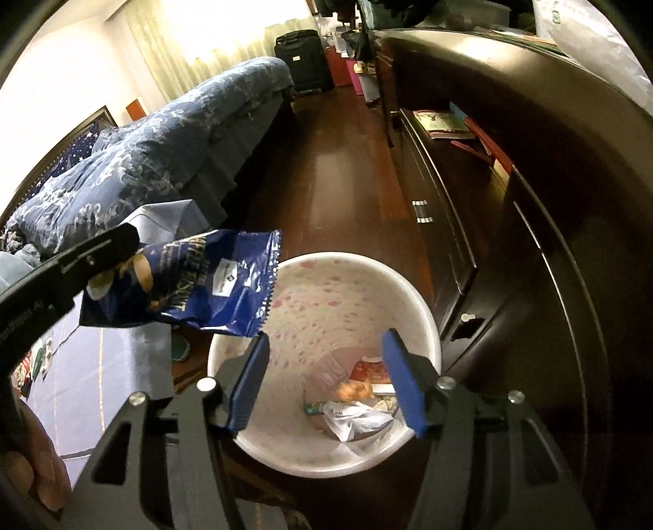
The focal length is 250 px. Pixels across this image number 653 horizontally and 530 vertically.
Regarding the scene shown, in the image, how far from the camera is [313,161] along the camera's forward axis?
1.231m

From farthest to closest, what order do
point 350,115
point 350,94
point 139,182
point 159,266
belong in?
point 350,94 → point 350,115 → point 139,182 → point 159,266

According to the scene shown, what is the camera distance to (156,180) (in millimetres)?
487

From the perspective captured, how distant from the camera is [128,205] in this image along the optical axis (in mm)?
406

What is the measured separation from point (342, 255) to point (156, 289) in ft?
0.598

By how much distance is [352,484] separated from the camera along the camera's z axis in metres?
0.417

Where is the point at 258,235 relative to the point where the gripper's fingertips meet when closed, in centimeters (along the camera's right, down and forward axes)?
(-4.5, -5.9, 2.6)

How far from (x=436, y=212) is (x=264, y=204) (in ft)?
2.707

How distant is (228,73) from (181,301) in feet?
3.970

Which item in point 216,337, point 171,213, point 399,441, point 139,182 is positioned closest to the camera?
point 399,441

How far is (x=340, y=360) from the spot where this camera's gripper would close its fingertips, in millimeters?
326

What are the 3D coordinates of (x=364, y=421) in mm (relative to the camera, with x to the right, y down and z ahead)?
(56, 228, 329)

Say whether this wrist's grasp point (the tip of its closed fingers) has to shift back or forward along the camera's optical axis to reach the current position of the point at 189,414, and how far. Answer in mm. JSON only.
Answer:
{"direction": "back", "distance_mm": 72}

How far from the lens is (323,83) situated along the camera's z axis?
6.536 feet

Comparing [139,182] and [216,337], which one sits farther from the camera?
[139,182]

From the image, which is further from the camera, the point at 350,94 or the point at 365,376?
the point at 350,94

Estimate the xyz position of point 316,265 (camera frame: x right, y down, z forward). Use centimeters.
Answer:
(-1.2, -0.6, 27.5)

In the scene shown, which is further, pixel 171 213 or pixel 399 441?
pixel 171 213

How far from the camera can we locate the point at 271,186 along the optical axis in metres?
1.169

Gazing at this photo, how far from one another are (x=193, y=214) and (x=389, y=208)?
2.284 ft

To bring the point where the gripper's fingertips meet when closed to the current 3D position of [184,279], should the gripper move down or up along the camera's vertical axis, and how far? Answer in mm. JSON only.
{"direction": "up", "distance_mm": 32}

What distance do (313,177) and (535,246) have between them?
1.109 metres

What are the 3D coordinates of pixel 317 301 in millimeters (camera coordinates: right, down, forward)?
(-14, 41, 329)

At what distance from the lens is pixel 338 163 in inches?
45.91

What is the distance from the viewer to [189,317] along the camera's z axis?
4.81 inches

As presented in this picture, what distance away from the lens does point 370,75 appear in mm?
1316

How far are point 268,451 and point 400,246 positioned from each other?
2.361 feet
